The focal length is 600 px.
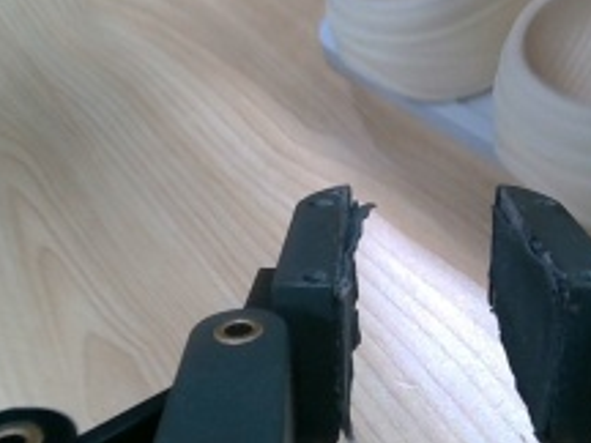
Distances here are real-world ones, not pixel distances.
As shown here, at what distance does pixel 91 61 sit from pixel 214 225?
163mm

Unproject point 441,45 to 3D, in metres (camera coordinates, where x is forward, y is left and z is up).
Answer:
(0.218, -0.055, 0.067)

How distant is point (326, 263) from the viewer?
0.269 feet

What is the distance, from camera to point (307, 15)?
1.072 ft

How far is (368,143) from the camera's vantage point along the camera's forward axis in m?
0.260

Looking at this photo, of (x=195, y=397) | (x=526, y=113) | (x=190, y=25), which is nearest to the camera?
(x=195, y=397)

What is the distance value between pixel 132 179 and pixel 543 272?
0.803 feet

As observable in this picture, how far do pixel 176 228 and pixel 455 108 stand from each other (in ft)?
0.428

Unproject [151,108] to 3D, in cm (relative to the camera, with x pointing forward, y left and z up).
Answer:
(32.1, 7.3, 6.0)

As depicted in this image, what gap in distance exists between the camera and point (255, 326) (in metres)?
0.075

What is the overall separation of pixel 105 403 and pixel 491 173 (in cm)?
17.0

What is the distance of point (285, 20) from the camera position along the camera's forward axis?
33.0 cm

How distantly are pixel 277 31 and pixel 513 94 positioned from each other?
7.14 inches

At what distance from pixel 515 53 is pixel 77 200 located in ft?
0.701

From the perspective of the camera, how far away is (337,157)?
26.1 centimetres

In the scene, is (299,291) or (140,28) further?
(140,28)

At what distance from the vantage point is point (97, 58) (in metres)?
0.364

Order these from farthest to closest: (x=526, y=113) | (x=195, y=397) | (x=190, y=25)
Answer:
(x=190, y=25) > (x=526, y=113) > (x=195, y=397)

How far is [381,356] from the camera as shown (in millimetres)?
203

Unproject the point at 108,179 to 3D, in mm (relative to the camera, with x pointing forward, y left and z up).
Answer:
(301, 89, 21)

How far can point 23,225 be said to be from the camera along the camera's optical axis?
301 millimetres

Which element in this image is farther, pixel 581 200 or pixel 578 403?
pixel 581 200

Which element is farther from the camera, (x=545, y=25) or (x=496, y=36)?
(x=496, y=36)
